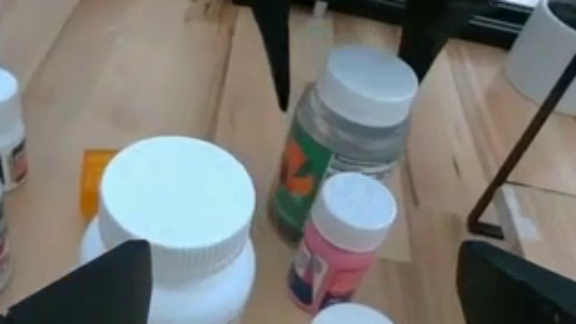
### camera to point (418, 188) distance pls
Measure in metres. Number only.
0.422

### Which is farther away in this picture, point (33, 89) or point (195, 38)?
point (195, 38)

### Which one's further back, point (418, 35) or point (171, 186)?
point (418, 35)

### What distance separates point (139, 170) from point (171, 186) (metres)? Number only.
0.013

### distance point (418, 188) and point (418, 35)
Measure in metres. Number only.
0.133

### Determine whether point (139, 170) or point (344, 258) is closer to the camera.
point (139, 170)

